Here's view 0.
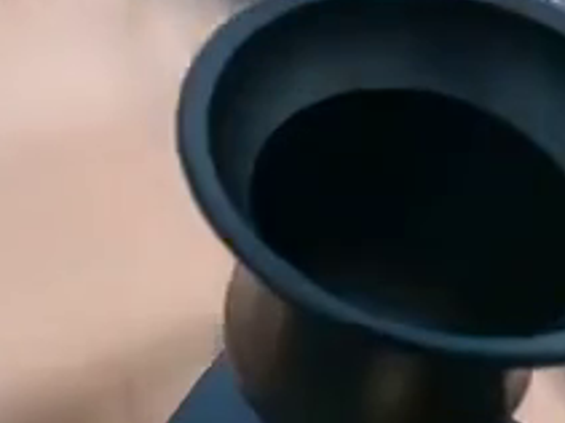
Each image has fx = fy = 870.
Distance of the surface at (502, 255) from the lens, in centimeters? Approximately 8.8 cm.
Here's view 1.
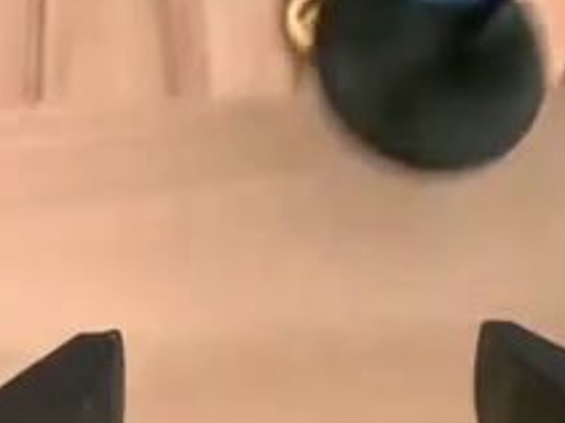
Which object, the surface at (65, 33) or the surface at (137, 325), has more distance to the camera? The surface at (65, 33) is the more distant one.
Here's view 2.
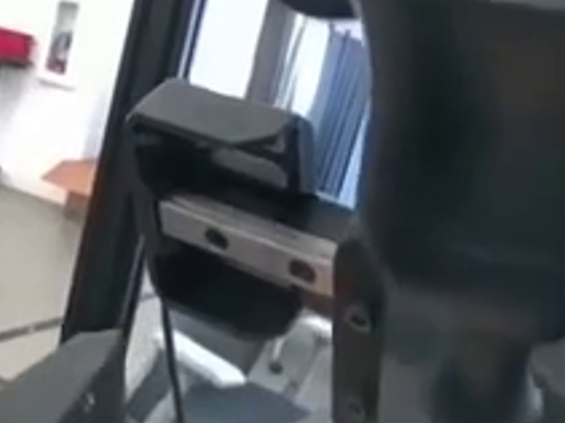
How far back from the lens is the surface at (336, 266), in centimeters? 16.0 cm, roughly.
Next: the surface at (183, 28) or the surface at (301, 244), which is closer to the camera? Should be the surface at (301, 244).
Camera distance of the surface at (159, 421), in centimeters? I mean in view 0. Approximately 26.2 cm.
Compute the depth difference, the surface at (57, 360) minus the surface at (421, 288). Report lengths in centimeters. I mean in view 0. It's 15.9 cm farther away.
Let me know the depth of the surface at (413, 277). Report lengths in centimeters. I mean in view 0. Looks like 9.4 cm.
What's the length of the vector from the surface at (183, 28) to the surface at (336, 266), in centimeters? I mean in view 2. Best guess: 35.6 cm.
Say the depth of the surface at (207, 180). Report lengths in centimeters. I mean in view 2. 18.5 cm or so.
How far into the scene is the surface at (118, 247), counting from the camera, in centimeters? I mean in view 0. About 28.6 cm.
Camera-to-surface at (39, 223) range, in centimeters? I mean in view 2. 508.9 cm.
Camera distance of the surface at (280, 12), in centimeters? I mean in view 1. It's 50.5 cm away.
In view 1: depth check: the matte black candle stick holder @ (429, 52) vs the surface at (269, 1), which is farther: The surface at (269, 1) is the farther one.
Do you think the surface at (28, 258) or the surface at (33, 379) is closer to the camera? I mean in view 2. The closer one is the surface at (33, 379).
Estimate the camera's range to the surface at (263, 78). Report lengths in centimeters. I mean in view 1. 48.5 cm or so.
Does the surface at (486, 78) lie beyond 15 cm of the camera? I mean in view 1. Yes
